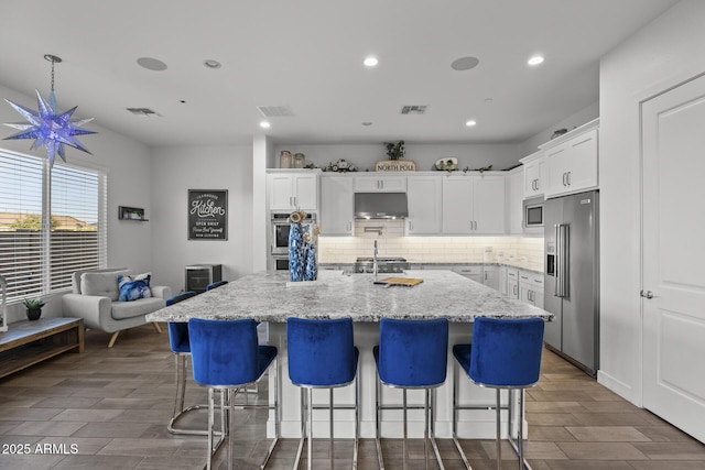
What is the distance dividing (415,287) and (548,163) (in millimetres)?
2691

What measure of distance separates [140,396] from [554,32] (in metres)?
4.53

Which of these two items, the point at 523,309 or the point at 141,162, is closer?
the point at 523,309

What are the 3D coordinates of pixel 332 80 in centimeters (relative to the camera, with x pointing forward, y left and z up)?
(371, 21, 160)

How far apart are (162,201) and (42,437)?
4.61 metres

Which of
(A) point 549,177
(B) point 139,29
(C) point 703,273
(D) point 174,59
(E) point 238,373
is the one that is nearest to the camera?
(E) point 238,373

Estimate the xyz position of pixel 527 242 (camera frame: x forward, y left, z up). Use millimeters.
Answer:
(5691, -2773, -122)

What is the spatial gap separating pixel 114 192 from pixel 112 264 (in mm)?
1135

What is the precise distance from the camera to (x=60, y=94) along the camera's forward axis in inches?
159

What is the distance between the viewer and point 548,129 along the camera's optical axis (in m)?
5.42

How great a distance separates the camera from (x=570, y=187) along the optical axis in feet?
12.5

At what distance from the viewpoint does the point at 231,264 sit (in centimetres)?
638

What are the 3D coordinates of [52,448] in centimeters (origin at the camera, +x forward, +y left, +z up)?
(235, 197, -140)

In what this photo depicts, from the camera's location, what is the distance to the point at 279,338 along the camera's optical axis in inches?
97.7

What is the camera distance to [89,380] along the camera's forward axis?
343cm

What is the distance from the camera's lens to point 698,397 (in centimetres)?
237

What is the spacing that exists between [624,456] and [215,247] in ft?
19.6

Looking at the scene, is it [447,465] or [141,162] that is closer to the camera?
[447,465]

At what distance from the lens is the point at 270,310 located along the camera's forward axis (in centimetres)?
207

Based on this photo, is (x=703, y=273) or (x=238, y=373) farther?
(x=703, y=273)

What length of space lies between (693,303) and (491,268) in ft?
11.2

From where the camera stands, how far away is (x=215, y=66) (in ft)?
11.1

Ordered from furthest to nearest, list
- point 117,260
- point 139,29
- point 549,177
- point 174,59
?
point 117,260
point 549,177
point 174,59
point 139,29
